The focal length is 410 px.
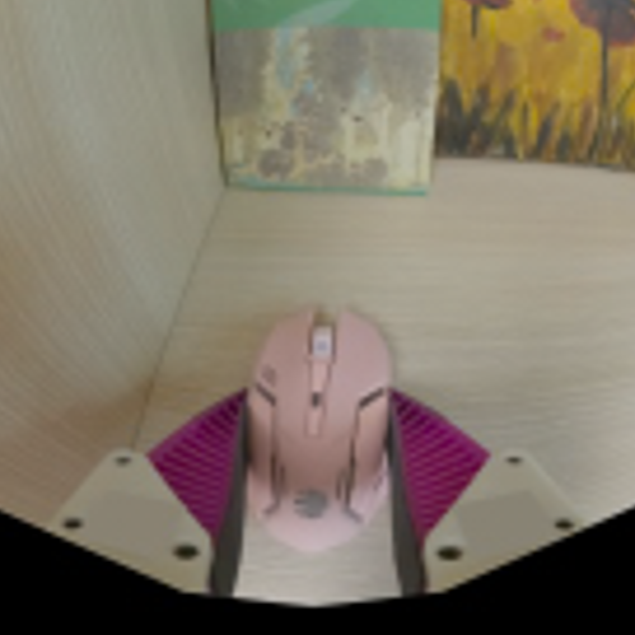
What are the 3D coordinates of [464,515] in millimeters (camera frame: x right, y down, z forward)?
(33, 48, 82)

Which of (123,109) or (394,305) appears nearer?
(123,109)

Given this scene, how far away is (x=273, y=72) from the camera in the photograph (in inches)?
9.88

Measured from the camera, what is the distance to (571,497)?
0.16 m

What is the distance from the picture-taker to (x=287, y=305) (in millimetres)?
251

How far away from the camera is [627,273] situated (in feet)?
0.78

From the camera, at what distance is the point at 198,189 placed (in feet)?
0.88

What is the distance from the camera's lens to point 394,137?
0.904 feet

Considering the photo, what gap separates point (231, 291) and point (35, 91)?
0.17m

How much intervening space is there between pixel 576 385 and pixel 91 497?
234mm

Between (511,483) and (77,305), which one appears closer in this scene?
(511,483)

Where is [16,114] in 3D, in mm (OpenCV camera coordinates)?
(-103, -62, 96)

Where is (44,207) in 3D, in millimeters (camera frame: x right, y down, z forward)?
(-101, -35, 122)

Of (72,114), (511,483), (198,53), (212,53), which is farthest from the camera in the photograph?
(212,53)

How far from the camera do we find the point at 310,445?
13.9 cm

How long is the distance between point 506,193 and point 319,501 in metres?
0.28

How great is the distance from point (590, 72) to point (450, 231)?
0.664ft

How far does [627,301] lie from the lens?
8.88 inches

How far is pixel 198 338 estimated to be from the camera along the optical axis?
24.1 centimetres

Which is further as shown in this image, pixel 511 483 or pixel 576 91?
pixel 576 91

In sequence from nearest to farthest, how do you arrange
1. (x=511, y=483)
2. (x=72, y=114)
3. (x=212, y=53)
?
(x=511, y=483) < (x=72, y=114) < (x=212, y=53)

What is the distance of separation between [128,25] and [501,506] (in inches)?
9.39

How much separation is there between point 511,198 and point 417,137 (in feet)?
0.31
